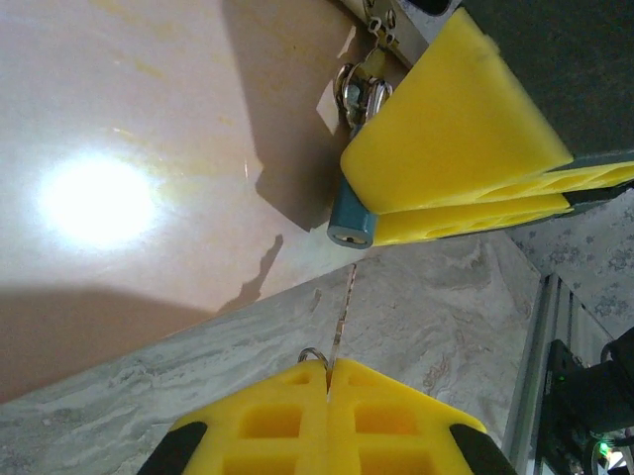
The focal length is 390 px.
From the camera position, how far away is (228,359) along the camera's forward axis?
0.745 ft

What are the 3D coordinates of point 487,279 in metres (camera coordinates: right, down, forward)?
(0.216, 0.054, 0.505)

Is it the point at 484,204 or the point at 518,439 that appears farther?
the point at 518,439

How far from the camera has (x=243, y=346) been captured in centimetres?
23.8

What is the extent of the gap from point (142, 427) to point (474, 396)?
0.280m

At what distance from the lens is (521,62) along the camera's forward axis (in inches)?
2.81

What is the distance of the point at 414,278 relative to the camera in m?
0.399

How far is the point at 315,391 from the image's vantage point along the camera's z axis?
7.4cm

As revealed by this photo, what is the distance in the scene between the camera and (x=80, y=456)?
162mm

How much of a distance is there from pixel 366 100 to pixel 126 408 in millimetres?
175

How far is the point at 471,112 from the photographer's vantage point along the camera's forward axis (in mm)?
73

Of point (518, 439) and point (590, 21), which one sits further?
point (518, 439)

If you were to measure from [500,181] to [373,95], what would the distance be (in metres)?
0.046

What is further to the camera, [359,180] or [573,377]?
[573,377]

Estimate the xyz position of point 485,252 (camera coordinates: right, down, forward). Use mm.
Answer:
(233, 21, 551)

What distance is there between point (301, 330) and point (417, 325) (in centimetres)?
13.4

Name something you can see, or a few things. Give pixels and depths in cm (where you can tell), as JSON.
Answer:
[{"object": "key", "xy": [345, 308]}, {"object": "padlock", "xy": [349, 223], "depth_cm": 8.7}]

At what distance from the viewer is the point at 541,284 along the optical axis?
2.036 feet
